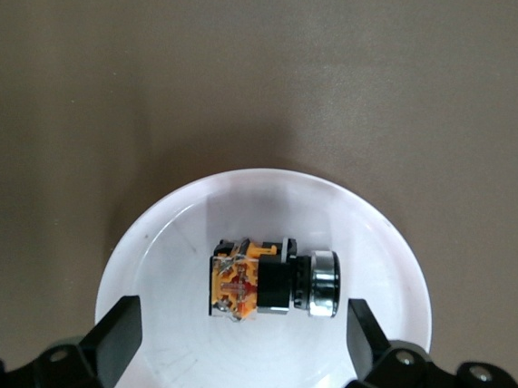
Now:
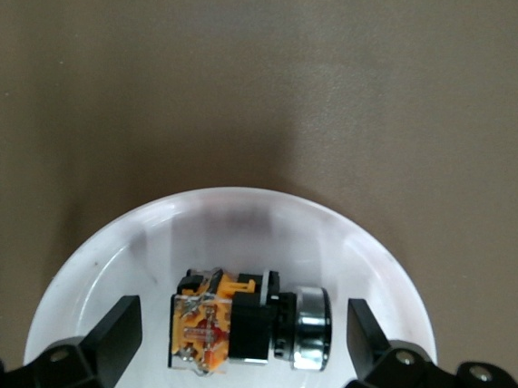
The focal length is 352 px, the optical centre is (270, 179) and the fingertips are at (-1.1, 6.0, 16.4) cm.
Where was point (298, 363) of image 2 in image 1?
[314, 310]
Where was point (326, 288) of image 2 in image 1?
[335, 251]
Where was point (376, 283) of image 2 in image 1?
[378, 248]
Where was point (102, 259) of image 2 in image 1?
[151, 233]
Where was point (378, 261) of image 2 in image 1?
[380, 229]
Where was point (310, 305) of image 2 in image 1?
[322, 264]
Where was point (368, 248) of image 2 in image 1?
[371, 219]
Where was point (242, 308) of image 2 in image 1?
[267, 265]
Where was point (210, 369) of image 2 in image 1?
[243, 316]
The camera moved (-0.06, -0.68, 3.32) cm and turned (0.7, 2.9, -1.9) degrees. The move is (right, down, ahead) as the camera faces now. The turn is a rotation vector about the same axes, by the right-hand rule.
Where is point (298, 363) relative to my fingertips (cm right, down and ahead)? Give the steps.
Same point in image 1: (314, 310)
Lens distortion: small
Without the rotation = (314, 310) rotated by (-0.7, -2.9, 1.9) degrees = (292, 315)
Disparity in y = 315 - 363 = -48 px
Pixels from centre = 315 - 179 = 136 px
Depth = (focal length * move down - pixels from centre * move ahead) / disparity = (352 * (-0.68) - 136 * 3.32) / (-48) = (-239.36 - 451.52) / (-48) = -690.88 / (-48) = 14.4 cm
Right of the camera = (x - centre x) * depth / focal length = (298 - 270) * 14.4 / 352 = 1.1 cm
Down from the camera = (y - centre y) * depth / focal length = (363 - 179) * 14.4 / 352 = 7.5 cm
Offset = (right, down, depth) - fingertips = (1.1, 7.5, 14.4) - (-1.1, 6.0, 16.4) = (2.2, 1.5, -2.0) cm
Between the fingers? maybe
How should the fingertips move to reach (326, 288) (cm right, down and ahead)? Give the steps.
Same point in image 1: (335, 251)
Lens distortion: small
Without the rotation = (335, 251) rotated by (-0.7, -2.9, 1.9) degrees = (314, 257)
Disparity in y = 257 - 288 = -31 px
Pixels from centre = 257 - 179 = 78 px
Depth = (focal length * move down - pixels from centre * move ahead) / disparity = (352 * (-0.68) - 78 * 3.32) / (-31) = (-239.36 - 258.96) / (-31) = -498.32 / (-31) = 16.1 cm
Right of the camera = (x - centre x) * depth / focal length = (326 - 270) * 16.1 / 352 = 2.6 cm
Down from the camera = (y - centre y) * depth / focal length = (288 - 179) * 16.1 / 352 = 5.0 cm
Offset = (right, down, depth) - fingertips = (2.6, 5.0, 16.1) - (-1.1, 6.0, 16.4) = (3.7, -1.0, -0.3) cm
Between the fingers? maybe
